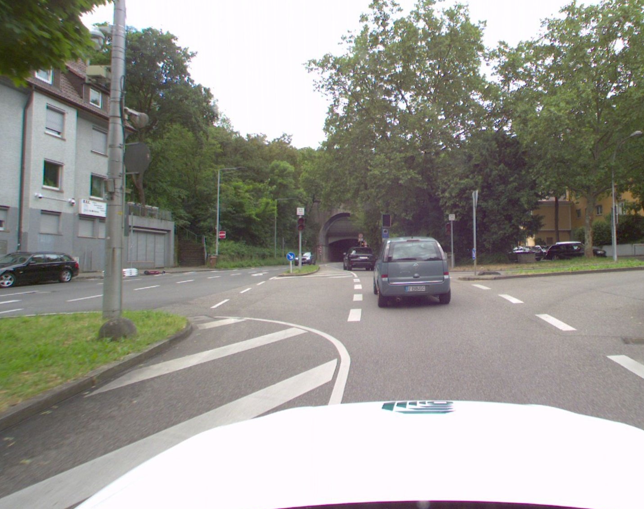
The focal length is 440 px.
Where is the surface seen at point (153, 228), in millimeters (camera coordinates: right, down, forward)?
(-12412, -2079, 37120)

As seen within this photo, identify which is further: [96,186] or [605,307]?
[96,186]

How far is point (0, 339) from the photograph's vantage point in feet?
24.9

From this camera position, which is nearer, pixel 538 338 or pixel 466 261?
pixel 538 338

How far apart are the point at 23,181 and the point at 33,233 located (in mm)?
2689

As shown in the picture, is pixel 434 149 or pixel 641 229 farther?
pixel 641 229

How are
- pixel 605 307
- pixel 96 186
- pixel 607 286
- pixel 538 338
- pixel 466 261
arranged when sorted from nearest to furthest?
pixel 538 338, pixel 605 307, pixel 607 286, pixel 466 261, pixel 96 186

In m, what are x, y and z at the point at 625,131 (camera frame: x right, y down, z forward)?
(17.08, -6.82, 21.50)

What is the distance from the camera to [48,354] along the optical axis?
6433 millimetres

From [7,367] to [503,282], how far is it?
12.3 m

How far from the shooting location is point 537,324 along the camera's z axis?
274 inches

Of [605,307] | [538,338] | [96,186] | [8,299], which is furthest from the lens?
[96,186]

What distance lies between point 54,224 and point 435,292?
83.9 feet

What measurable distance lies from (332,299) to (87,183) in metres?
24.2

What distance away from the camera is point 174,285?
18.5 metres

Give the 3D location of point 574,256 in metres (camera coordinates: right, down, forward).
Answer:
(18.43, 0.18, 28.94)

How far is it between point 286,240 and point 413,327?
64726 mm

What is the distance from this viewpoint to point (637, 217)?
36513 mm

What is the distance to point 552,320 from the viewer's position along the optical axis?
7.22m

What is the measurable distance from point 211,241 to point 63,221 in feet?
58.1

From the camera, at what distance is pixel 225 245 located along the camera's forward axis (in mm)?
44372

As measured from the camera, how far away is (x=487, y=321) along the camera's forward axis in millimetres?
7571

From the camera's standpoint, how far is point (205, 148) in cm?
5229
